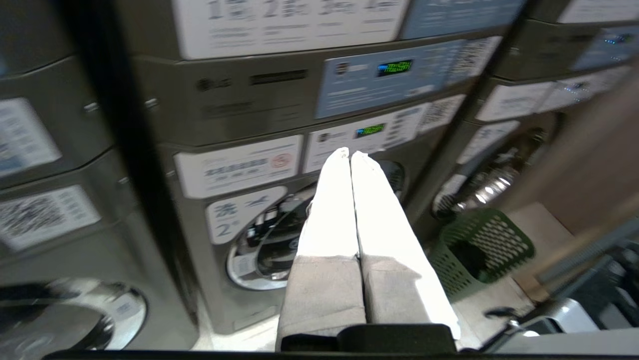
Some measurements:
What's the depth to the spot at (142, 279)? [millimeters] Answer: ~663 millimeters.
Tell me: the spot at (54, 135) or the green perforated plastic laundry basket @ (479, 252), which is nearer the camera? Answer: The spot at (54, 135).
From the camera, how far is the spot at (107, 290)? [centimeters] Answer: ~62.8 centimeters.
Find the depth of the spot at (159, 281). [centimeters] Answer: ~71.0 centimeters.
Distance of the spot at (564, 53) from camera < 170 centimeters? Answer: Yep.
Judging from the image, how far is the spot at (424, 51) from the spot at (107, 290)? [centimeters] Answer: ~72.1 centimeters.
